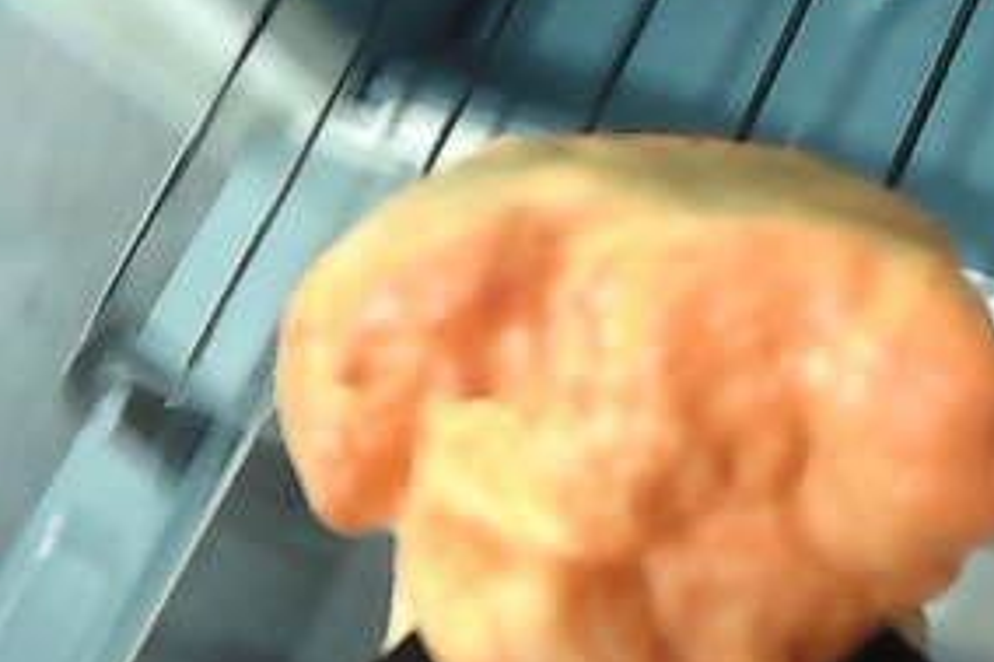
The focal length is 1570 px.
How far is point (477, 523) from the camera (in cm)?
8.9
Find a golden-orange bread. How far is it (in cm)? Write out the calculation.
Pixel: (670, 394)
Edges: (429, 641), (987, 320)
Apparent size = sqrt((987 - 429)**2 + (641 - 320)**2) = 644 px
Physical size ~ 3.7 cm
Distance from the camera = focal length * physical size / apparent size = 1570 * 3.7 / 644 = 9.0 cm
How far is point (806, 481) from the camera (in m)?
0.09
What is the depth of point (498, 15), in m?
0.29
